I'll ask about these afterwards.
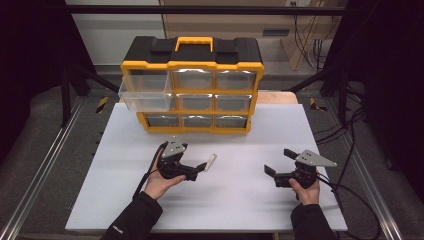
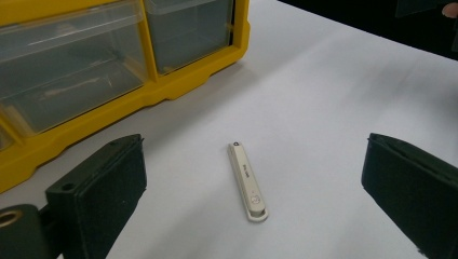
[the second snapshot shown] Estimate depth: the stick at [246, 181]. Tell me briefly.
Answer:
Estimated at 18.5 cm.
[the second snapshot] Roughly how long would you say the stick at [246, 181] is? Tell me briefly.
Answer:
6.9 cm or so.
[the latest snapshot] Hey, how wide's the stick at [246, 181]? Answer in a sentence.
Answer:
I'd put it at 1.5 cm.
